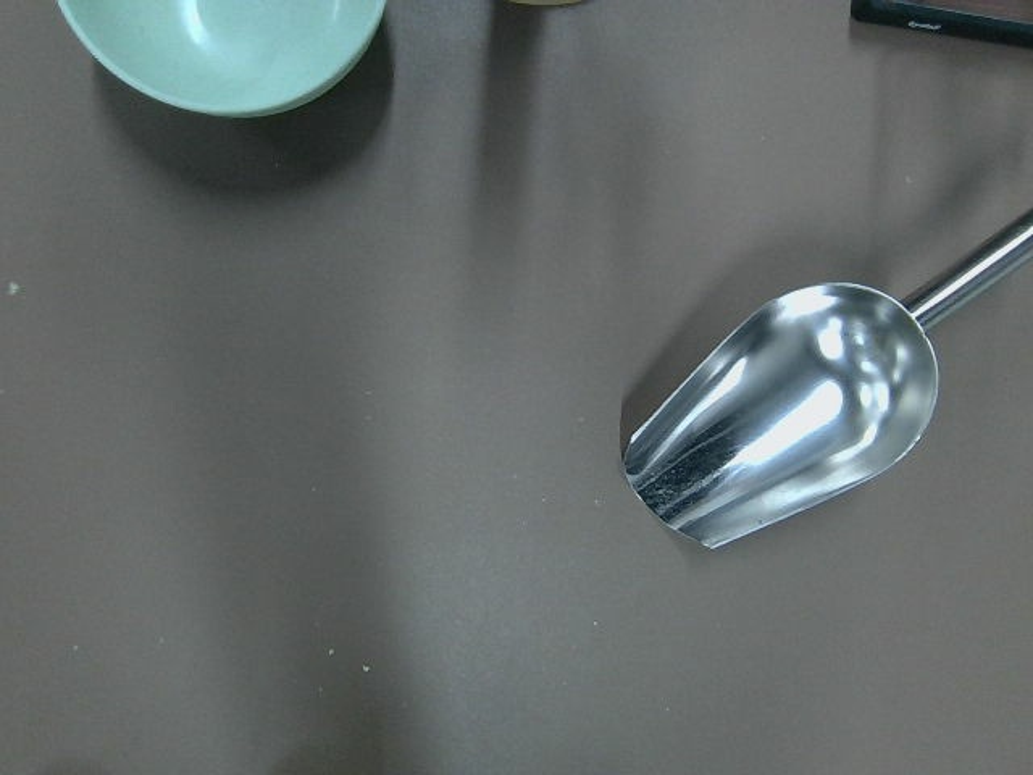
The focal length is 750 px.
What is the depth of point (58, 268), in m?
0.351
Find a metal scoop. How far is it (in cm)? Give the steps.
Position in the image: (815, 396)
Edges: (802, 289), (888, 466)
Apparent size = √((888 − 802)² + (466 − 289)²) = 197 px
Real size ≈ 9.4 cm
Distance = focal length × real size / apparent size = 750 × 9.4 / 197 = 35.8 cm
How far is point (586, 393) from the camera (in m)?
0.376
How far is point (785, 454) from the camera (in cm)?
36.3
